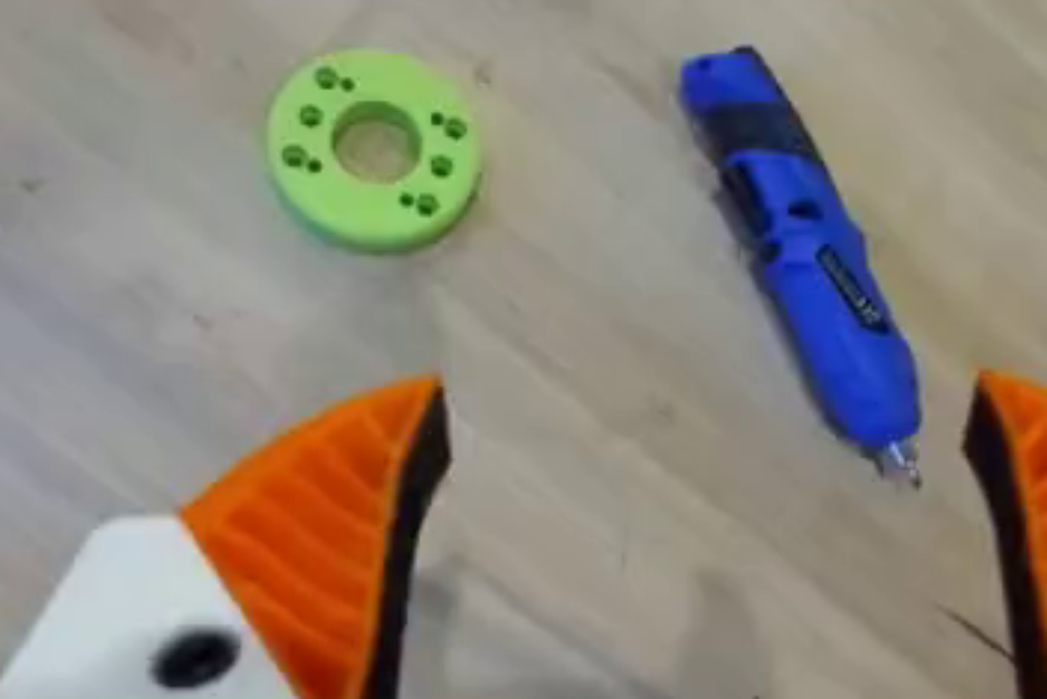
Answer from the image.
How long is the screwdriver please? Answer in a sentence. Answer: The physical length of the screwdriver comes to roughly 22.0 cm.
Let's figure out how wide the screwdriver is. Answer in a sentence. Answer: To grasp the screwdriver, the gripper must open about 5.2 cm.
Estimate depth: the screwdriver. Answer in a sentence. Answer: The image puts the screwdriver at a depth of 49.4 cm.
